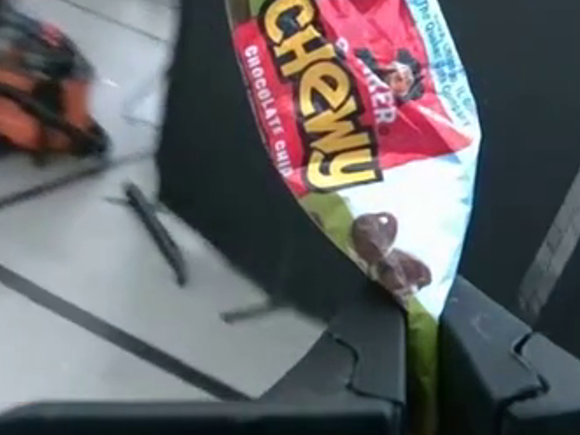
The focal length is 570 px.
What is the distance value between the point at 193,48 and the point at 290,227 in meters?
0.921

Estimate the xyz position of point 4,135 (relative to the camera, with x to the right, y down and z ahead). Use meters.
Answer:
(-1.343, -0.391, 2.813)

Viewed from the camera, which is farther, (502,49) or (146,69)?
(146,69)

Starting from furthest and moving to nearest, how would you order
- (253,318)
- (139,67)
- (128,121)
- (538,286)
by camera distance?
(139,67) > (128,121) > (253,318) > (538,286)

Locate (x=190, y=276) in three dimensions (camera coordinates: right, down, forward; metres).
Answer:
(-0.397, 0.235, 2.374)

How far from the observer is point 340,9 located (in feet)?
0.279

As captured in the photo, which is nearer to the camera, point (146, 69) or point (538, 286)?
point (538, 286)

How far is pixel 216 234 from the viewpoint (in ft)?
8.445

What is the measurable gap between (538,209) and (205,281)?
1.328 metres

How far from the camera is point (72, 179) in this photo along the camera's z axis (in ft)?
9.232

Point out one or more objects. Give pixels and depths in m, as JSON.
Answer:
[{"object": "bar", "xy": [347, 79], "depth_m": 0.085}]

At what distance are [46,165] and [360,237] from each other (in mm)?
3035

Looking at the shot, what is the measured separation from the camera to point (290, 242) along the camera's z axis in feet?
7.375

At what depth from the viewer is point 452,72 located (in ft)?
0.278

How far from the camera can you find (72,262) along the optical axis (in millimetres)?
2261

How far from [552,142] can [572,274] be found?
0.452 metres

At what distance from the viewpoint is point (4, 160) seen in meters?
2.802

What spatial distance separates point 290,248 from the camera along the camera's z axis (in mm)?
2254
